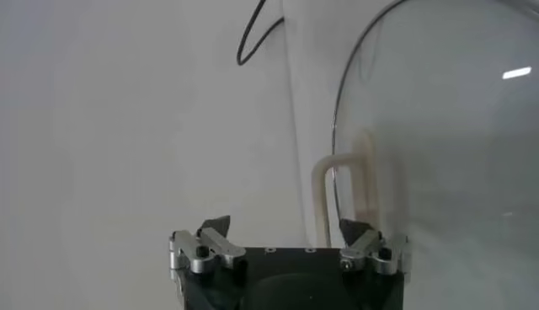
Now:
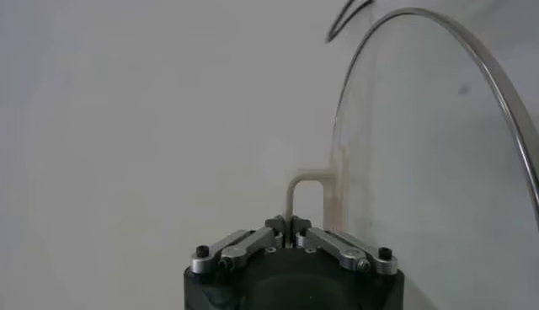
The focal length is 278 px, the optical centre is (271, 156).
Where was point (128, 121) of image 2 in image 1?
[39, 169]
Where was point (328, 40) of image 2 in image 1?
[234, 66]
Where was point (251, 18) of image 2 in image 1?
[156, 52]
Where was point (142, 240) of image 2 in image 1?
[71, 290]
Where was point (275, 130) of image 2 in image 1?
[196, 158]
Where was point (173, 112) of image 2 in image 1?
[88, 153]
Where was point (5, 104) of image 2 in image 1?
out of view
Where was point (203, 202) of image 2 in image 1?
[132, 240]
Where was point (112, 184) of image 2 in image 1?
[29, 238]
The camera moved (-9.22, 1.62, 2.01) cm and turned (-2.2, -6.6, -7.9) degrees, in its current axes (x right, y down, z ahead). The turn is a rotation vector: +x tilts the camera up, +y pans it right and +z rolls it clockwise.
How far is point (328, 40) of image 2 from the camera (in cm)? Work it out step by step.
Same point in image 1: (234, 66)
Lens distortion: small
Corrected for the turn = (234, 66) rotated by (2.2, 6.6, 7.9) degrees = (279, 53)
Shift in x = 279 - 328 = -49 px
Pixels from centre = 279 - 271 = 8 px
Depth = (focal length · move right - pixels from centre · move ahead) / shift = (278 · (-9.22) - 8 · 2.01) / (-49) = (-2563.16 - 16.08) / (-49) = -2579.24 / (-49) = 52.6 cm
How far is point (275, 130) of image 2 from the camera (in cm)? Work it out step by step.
Same point in image 1: (196, 158)
Lens distortion: small
Corrected for the turn = (196, 158) rotated by (2.2, 6.6, 7.9) degrees = (230, 140)
Shift in x = 230 - 275 = -45 px
Pixels from centre = 230 - 271 = -41 px
Depth = (focal length · move right - pixels from centre · move ahead) / shift = (278 · (-9.22) - (-41) · 2.01) / (-45) = (-2563.16 - (-82.41)) / (-45) = -2480.75 / (-45) = 55.1 cm
